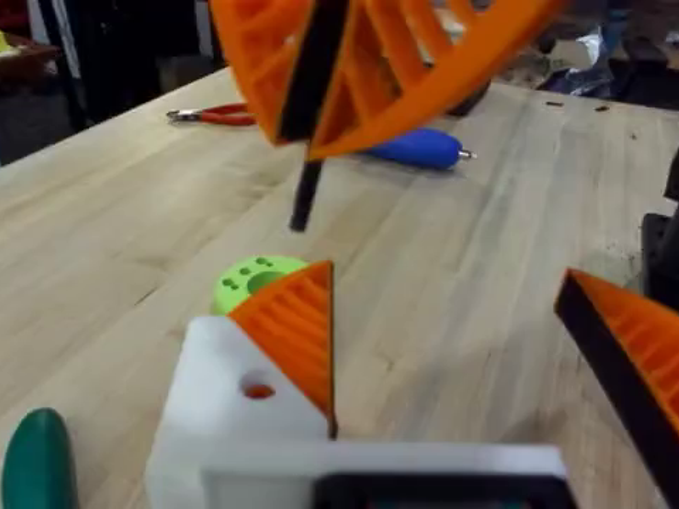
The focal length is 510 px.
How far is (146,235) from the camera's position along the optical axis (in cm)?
50.4

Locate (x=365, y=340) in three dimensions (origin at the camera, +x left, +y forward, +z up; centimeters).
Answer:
(-2.0, 40.0, -6.6)

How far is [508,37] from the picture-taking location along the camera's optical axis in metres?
0.107

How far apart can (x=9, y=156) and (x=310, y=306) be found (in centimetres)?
307.6

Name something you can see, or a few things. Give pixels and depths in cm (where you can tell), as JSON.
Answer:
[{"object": "bright-blue pen-shaped screwdriver", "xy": [419, 146], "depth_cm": 62.1}, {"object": "thin black rod", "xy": [304, 184]}]

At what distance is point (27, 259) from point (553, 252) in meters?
0.498

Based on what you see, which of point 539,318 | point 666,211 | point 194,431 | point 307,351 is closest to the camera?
point 194,431

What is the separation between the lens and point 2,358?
37.0 centimetres

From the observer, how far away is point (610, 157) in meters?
0.689

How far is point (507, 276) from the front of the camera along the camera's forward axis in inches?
18.60

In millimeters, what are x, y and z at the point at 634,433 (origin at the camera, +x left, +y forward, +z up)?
(-77, 137, -47)

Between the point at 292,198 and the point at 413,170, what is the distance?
164 millimetres

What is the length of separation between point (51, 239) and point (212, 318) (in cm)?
45.0

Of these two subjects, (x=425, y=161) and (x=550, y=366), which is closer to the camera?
(x=550, y=366)

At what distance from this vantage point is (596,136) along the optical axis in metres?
0.746

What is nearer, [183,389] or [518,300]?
[183,389]

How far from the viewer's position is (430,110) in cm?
11.9

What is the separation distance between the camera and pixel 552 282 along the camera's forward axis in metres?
0.469
